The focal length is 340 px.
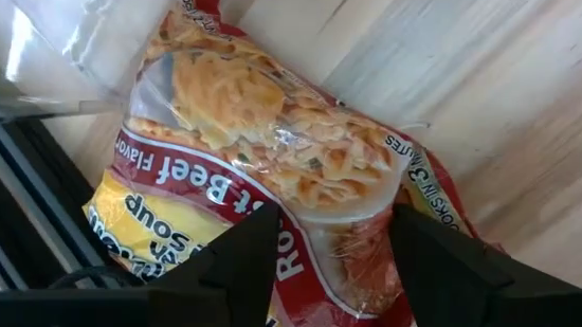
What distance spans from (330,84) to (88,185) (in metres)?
0.111

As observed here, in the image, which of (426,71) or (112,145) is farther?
(112,145)

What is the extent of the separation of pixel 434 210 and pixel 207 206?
66 millimetres

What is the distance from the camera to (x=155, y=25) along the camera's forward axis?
13.0 cm

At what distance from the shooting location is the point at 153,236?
0.105m

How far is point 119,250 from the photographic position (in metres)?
0.109

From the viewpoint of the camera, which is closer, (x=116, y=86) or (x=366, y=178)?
(x=366, y=178)

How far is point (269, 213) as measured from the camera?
9.6 cm

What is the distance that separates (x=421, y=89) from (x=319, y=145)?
0.042 metres

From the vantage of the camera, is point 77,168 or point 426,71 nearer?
point 426,71

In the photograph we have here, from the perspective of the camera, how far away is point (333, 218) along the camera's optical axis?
9.4cm

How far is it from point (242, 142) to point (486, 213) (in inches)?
3.16

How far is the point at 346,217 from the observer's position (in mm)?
94

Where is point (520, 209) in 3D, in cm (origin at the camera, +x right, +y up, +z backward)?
(7.2, -1.4, -10.5)

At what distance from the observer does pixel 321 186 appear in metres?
0.093

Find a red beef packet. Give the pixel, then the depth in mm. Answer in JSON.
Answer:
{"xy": [277, 168], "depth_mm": 95}

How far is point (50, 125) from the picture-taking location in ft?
0.497

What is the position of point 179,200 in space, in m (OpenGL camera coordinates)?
(-0.033, -0.011, -0.102)
